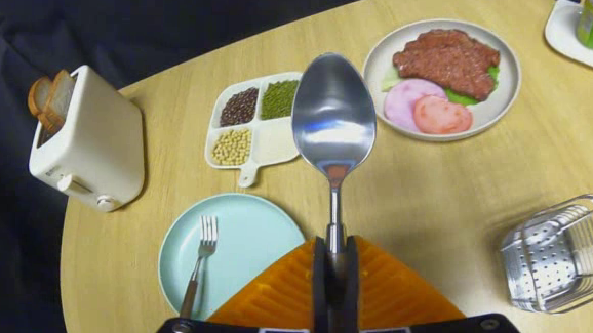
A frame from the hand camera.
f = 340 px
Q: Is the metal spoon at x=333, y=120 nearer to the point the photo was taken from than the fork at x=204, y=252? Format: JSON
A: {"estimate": true}
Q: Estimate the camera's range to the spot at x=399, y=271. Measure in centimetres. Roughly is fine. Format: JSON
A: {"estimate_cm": 11}
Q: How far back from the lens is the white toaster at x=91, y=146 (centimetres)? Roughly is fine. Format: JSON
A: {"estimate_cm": 40}
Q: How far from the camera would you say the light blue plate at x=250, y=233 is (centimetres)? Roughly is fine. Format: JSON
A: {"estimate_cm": 39}
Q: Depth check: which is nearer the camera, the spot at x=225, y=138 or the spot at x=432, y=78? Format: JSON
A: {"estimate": "spot at x=432, y=78"}
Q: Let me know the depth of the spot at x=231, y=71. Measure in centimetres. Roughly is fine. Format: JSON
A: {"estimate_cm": 56}
